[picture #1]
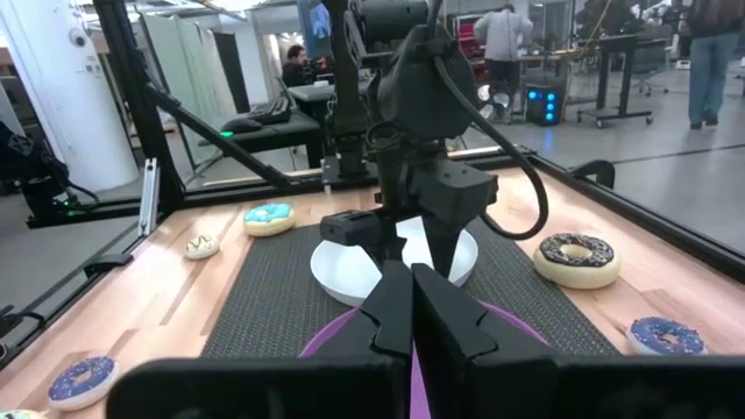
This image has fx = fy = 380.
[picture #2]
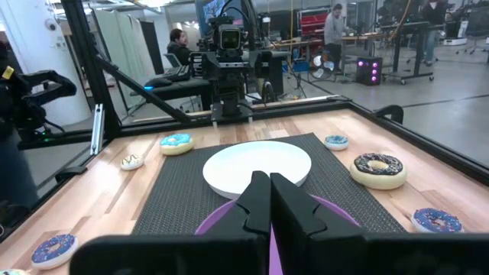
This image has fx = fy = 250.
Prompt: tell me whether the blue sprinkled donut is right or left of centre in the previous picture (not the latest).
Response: left

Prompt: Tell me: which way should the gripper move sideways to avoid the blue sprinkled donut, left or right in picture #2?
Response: left

